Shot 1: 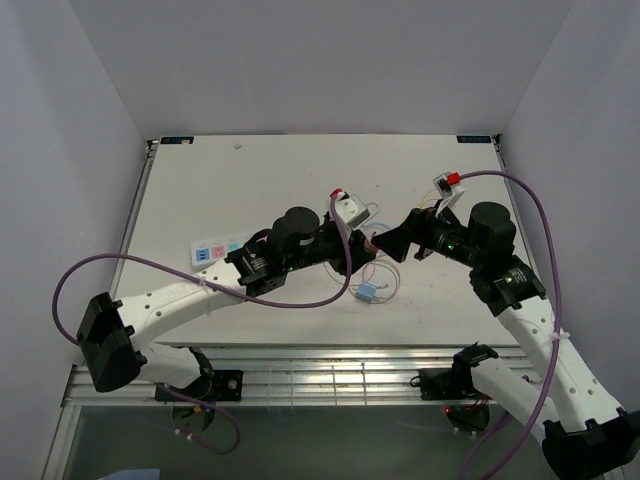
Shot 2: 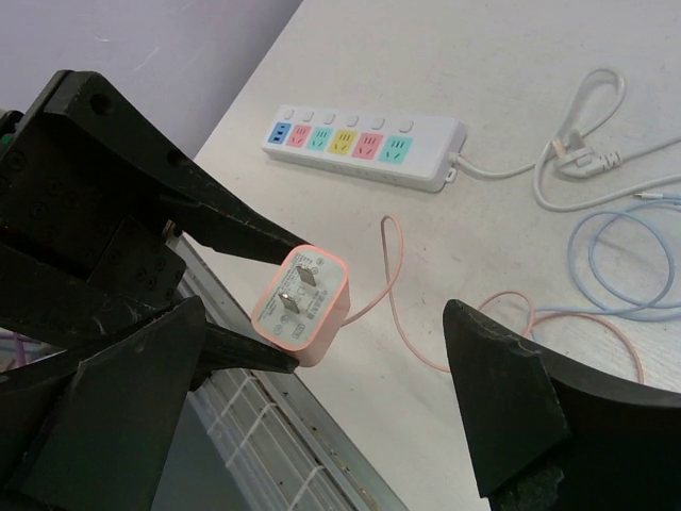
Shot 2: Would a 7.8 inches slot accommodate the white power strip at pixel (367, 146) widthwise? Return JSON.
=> {"answer": true}
